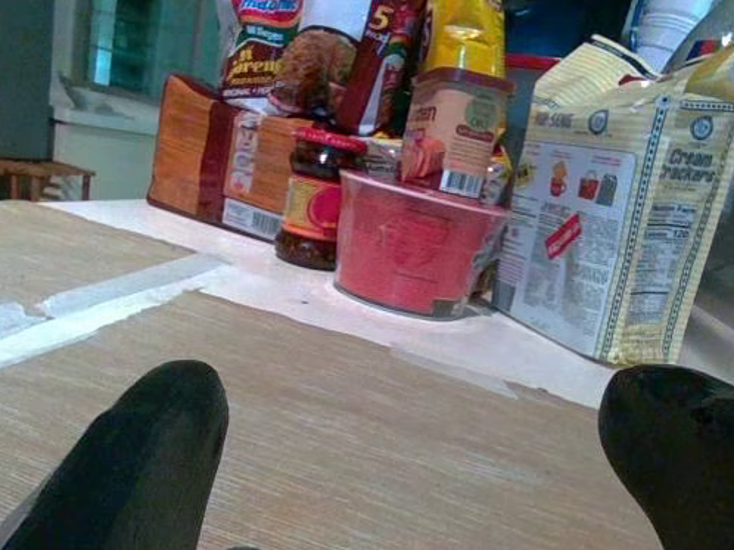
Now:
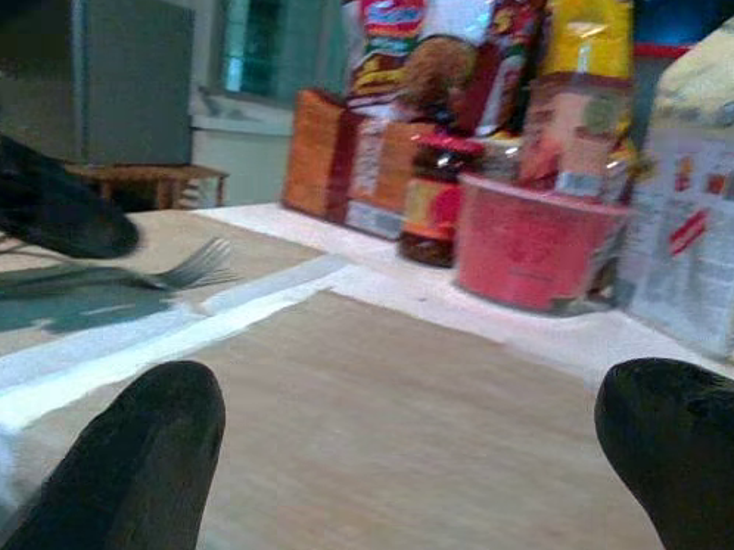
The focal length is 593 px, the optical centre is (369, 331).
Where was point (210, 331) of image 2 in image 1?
[51, 335]
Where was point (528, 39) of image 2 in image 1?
[408, 38]
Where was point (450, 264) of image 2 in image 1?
[331, 266]
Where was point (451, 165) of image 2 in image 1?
[332, 162]
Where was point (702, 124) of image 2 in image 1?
[575, 131]
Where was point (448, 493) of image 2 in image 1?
[330, 517]
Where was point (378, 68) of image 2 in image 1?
[253, 58]
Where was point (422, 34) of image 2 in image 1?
[300, 25]
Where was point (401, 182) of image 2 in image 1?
[279, 179]
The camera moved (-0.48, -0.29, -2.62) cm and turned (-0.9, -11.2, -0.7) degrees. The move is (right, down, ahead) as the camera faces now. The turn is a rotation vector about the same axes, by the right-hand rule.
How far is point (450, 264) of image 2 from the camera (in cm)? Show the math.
Same point in image 1: (331, 266)
Lens distortion: small
Without the rotation = (331, 266) rotated by (0.9, 11.2, 0.7) degrees = (448, 256)
Parallax in y = 256 − 264 = -8 px, too small to triangulate
Depth by eye ≈ 51.5 cm
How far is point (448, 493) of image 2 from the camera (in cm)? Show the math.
Same point in image 1: (330, 517)
Lens distortion: small
Without the rotation = (330, 517) rotated by (0.9, 11.2, 0.7) degrees = (444, 508)
Parallax in y = 508 − 493 = 15 px
Pixels from centre = 508 − 331 = 177 px
Depth = (focal length × move down − pixels from centre × move ahead) / parallax = (593 × (-0.29) − 177 × (-2.62)) / 15 = (-171.97 − (-463.74)) / 15 = 291.77 / 15 = 19.5 cm
